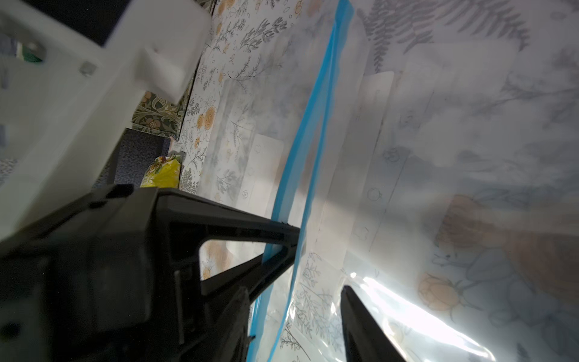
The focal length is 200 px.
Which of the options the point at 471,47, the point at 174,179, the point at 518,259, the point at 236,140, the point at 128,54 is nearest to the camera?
the point at 128,54

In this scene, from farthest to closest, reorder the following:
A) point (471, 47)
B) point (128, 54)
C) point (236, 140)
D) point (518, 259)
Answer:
1. point (236, 140)
2. point (471, 47)
3. point (518, 259)
4. point (128, 54)

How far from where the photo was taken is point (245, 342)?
8.9 centimetres

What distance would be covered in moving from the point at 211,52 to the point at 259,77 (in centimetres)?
20.1

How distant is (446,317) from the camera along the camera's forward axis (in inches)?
4.33

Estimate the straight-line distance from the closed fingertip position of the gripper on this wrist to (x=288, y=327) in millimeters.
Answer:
113

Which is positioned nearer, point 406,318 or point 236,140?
point 406,318

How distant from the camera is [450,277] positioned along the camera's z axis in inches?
4.37

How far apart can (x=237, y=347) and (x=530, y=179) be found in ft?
0.48

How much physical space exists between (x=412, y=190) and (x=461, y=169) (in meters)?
0.03

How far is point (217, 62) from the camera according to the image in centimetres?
36.5

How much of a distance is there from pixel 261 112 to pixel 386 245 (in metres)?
0.20

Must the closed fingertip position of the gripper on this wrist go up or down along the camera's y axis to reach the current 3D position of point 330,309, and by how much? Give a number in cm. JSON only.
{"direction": "down", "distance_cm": 4.1}

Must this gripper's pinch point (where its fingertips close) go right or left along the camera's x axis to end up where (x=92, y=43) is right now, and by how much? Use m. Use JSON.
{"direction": "left", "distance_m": 0.063}

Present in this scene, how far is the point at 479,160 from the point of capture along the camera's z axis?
0.11 metres

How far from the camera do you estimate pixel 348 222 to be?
0.512 ft

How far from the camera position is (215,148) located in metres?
0.33

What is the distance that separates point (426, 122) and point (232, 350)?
0.15m

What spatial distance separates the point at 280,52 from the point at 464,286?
0.26 meters

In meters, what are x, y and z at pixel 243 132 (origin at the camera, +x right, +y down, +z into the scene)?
(-0.066, -0.064, 0.276)

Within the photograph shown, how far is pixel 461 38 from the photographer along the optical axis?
0.398 feet

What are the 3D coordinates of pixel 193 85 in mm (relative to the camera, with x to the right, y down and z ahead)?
(-214, -197, 439)

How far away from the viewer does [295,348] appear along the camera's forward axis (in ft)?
0.57

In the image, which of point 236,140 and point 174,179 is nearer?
point 236,140

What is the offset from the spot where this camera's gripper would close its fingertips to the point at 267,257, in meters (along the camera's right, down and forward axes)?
(-0.014, -0.012, 0.016)

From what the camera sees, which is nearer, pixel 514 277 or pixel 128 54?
pixel 128 54

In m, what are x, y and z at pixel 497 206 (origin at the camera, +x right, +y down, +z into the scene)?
(0.104, 0.011, 0.102)
